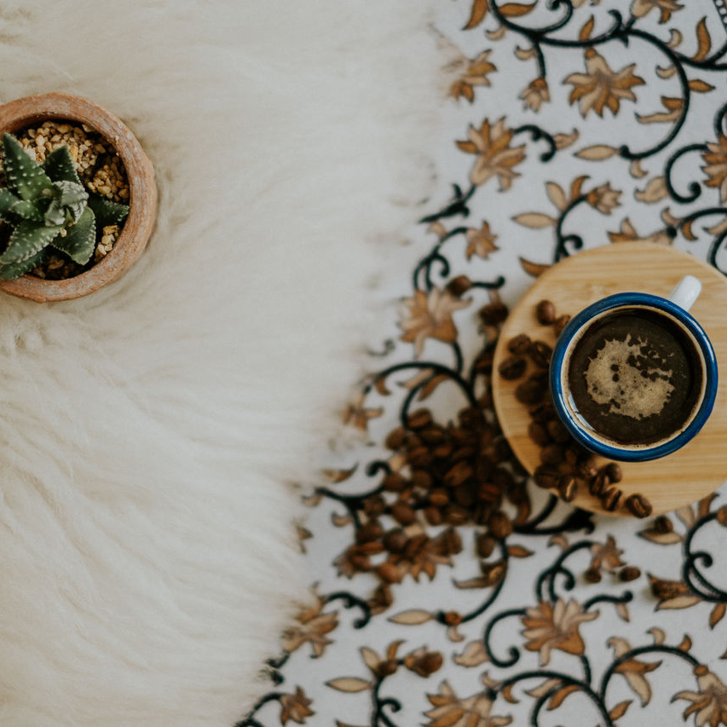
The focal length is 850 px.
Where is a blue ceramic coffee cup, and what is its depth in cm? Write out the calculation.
Pixel: (634, 374)
Edges: (588, 449), (695, 279)
Size in pixels = √((695 − 588)² + (449 − 279)²) = 201 px
Real size ≈ 8.4 cm
Distance = focal length × real size / size in pixels = 850 × 8.4 / 201 = 35.5 cm
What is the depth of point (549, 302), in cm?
37.9
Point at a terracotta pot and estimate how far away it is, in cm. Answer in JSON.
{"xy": [25, 119], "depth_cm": 33.8}
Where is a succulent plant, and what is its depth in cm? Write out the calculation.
Pixel: (45, 210)
Edges: (2, 166), (95, 248)
Size in pixels = √((95 − 2)² + (248 − 166)²) = 124 px
Real size ≈ 4.6 cm
Distance = focal length × real size / size in pixels = 850 × 4.6 / 124 = 31.5 cm
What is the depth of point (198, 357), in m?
0.39
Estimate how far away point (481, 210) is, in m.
0.42
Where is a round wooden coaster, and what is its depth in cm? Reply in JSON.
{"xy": [717, 325], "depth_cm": 37.4}
